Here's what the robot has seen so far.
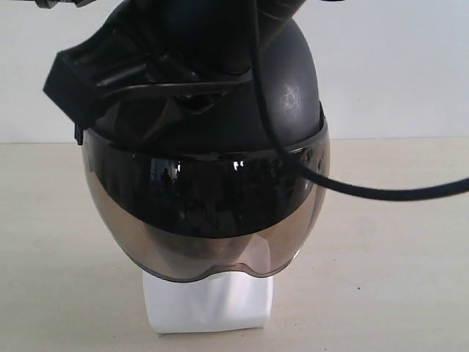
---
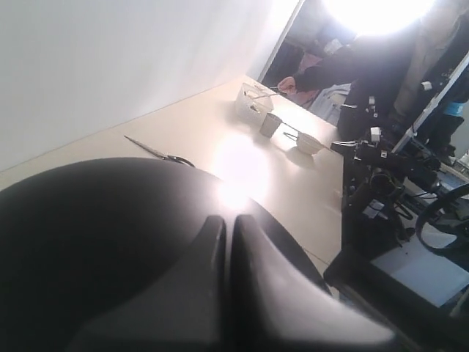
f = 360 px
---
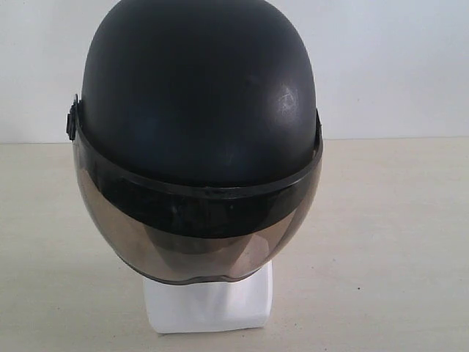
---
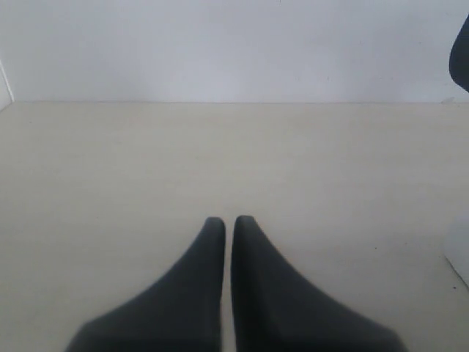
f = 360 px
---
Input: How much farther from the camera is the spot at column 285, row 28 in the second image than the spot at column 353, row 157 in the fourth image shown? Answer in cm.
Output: 135.7
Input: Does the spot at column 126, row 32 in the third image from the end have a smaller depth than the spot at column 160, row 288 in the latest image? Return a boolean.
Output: False
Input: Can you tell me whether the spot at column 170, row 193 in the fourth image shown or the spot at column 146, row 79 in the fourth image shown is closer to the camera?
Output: spot at column 170, row 193 in the fourth image shown
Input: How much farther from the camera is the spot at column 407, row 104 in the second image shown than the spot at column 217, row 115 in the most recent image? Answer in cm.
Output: 69.3
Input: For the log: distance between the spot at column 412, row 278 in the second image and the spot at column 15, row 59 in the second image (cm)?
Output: 122.3
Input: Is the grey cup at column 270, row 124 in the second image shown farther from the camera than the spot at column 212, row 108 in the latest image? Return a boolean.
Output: True
